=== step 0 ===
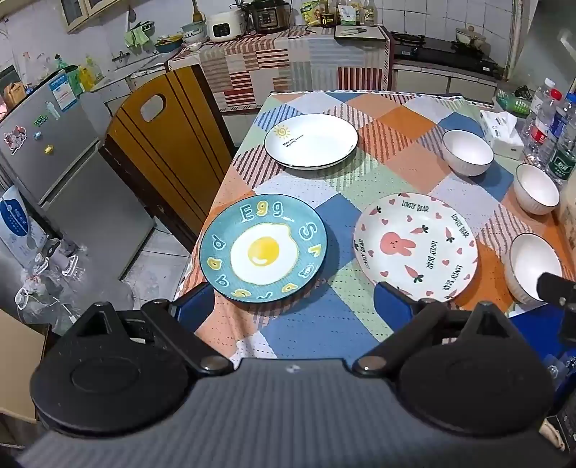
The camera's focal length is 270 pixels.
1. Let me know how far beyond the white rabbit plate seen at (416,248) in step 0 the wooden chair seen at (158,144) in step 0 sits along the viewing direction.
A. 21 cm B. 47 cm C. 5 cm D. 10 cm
A
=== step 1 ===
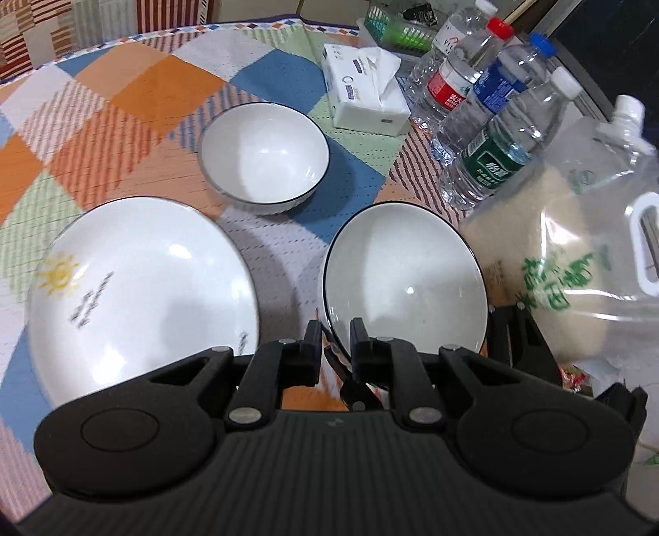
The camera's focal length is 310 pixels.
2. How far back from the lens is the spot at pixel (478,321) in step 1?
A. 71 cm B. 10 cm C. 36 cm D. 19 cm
D
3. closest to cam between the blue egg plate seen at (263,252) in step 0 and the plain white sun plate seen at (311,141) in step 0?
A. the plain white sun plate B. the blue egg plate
B
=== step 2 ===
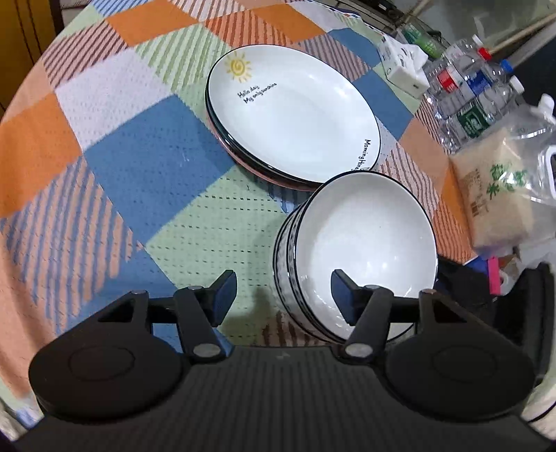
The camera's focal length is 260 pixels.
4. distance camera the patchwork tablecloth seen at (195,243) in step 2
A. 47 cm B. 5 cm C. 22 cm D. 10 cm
C
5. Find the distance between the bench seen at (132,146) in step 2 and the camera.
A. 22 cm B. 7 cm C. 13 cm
A
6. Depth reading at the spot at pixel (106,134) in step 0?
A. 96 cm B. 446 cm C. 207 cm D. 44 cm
D
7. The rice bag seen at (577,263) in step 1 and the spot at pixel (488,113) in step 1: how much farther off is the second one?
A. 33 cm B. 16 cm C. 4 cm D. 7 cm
D
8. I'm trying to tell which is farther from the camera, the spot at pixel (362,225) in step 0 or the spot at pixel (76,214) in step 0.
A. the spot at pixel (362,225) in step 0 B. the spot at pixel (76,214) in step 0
B
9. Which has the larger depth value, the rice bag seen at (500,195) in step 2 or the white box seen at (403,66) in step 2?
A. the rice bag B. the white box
B
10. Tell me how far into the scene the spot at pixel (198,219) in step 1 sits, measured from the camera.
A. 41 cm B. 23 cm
B
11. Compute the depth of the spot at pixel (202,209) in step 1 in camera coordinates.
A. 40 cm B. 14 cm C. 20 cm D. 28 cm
D
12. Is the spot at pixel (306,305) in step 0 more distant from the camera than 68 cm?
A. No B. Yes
A
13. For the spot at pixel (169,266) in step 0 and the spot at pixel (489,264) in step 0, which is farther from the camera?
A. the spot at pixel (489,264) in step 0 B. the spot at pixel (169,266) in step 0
B
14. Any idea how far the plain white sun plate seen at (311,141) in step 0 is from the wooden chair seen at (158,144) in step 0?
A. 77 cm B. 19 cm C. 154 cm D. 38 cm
D
